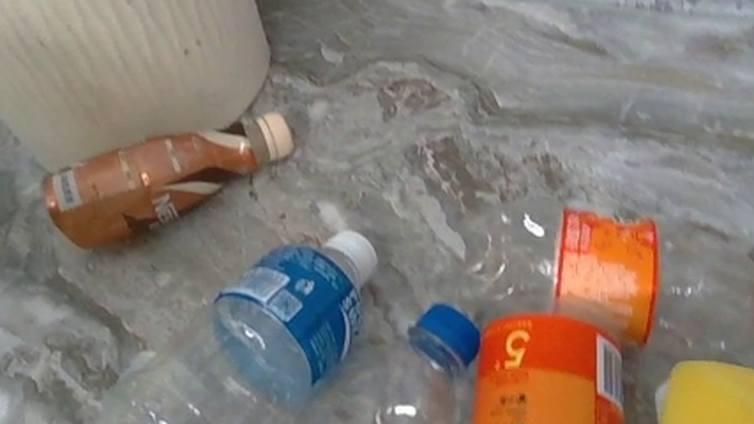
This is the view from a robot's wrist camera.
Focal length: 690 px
1. Is the white cap at (x=346, y=244) offset to the left relative to the end effector?
No.
2. Assess: does a 10 centimeters forward motion of the gripper take the fingertips past the white cap at (x=346, y=244)?
No.
